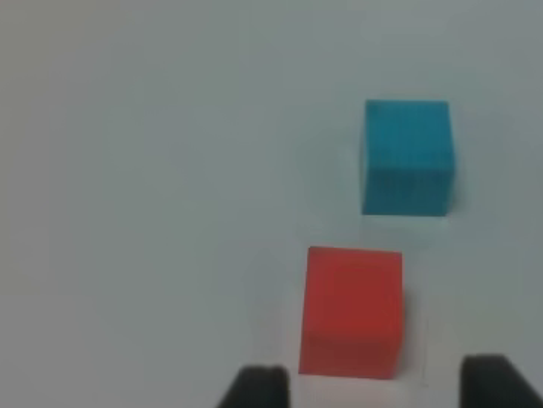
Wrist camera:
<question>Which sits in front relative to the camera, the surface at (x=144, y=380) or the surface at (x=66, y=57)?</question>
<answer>The surface at (x=144, y=380).</answer>
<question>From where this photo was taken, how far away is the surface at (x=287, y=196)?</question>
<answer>Roughly 44 centimeters.</answer>
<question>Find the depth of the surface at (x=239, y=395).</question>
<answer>Roughly 11 centimeters.</answer>
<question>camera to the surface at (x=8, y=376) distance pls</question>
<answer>Roughly 38 centimeters.</answer>
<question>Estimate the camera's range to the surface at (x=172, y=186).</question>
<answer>Roughly 44 centimeters.</answer>
